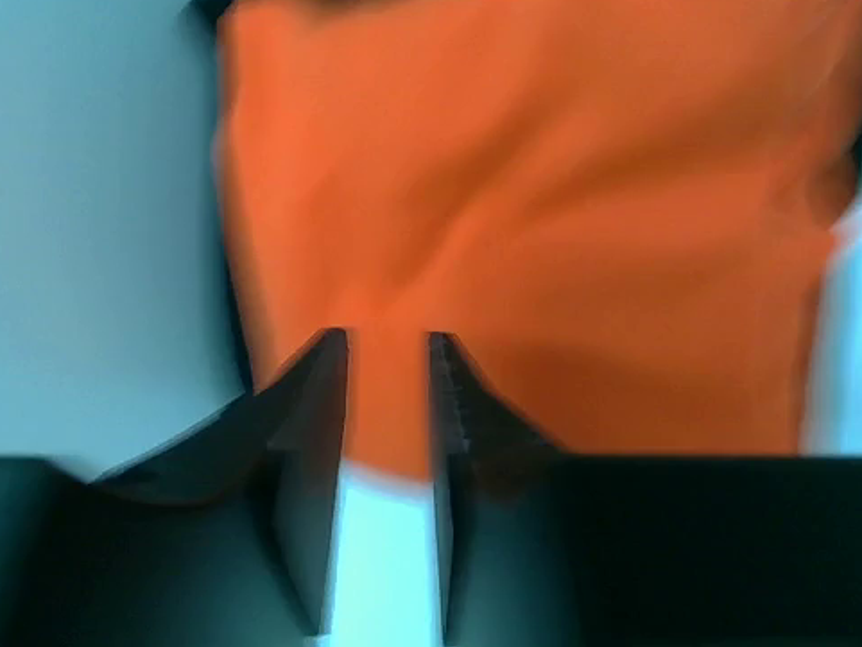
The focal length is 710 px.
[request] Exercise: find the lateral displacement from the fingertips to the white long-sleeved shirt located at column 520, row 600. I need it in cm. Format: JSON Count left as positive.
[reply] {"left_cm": null}
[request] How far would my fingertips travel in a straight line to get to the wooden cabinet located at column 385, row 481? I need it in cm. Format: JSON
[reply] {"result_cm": null}
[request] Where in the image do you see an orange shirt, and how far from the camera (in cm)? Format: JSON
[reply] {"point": [551, 171], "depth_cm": 22.7}
